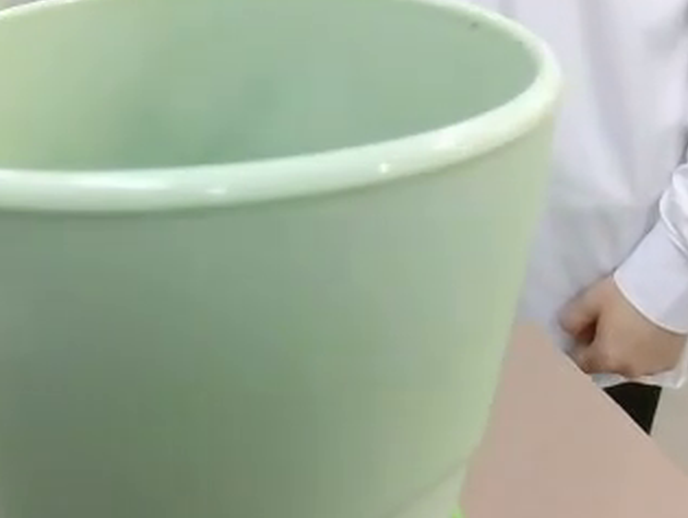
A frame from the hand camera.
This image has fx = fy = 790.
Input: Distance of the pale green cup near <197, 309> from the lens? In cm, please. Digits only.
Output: 5.5
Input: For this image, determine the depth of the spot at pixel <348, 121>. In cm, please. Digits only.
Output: 11.2
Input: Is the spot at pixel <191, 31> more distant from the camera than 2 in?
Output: Yep.
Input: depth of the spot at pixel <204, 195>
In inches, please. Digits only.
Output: 2.0
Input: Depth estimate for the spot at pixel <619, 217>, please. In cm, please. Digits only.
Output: 59.0
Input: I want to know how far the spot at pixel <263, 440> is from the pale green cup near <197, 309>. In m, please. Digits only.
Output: 0.015
